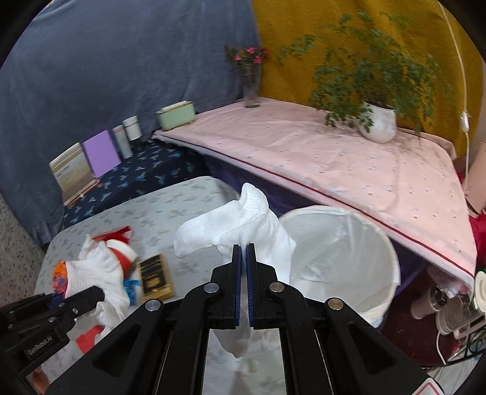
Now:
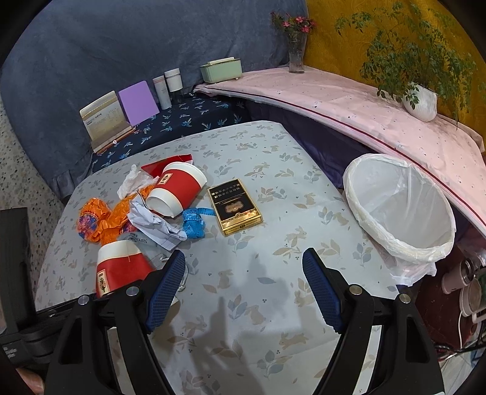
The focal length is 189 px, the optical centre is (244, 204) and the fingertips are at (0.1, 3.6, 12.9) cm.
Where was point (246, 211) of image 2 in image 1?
[161, 287]
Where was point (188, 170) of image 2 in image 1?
[120, 248]
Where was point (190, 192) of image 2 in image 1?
[125, 266]
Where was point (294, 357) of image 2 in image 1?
out of view
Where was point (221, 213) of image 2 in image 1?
[144, 287]
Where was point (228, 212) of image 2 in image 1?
[148, 287]
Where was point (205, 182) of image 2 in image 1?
[136, 257]
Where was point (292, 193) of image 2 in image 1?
[203, 267]
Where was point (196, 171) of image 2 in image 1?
[126, 249]
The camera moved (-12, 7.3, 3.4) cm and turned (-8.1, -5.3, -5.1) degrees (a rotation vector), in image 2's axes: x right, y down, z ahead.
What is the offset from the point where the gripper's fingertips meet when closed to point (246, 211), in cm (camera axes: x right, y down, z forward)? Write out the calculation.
Same point in image 1: (161, 287)
Lens distortion: too large to triangulate
Depth by eye ≈ 25.1 cm
Right of the camera = (x - centre x) × depth / focal length = (246 - 244) × 25.1 / 189 = 0.3 cm
Down from the camera = (y - centre y) × depth / focal length = (211 - 204) × 25.1 / 189 = 0.9 cm
From the fingertips = (right, down, depth) - fingertips = (0.3, 0.9, 25.1) - (0.1, 3.6, 12.9) = (0.2, -2.7, 12.2) cm
Is that point where the fingertips would close? no
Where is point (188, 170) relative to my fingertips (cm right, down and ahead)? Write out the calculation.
Same point in image 1: (120, 248)
Lens distortion: too large to triangulate
Depth by eye ≈ 28.2 cm
Right of the camera ≈ -8.8 cm
Down from the camera ≈ -5.2 cm
From the fingertips = (right, down, depth) - fingertips = (-8.8, -5.2, 28.2) - (0.1, 3.6, 12.9) = (-8.9, -8.8, 15.3) cm
Is that point where the fingertips would close? no
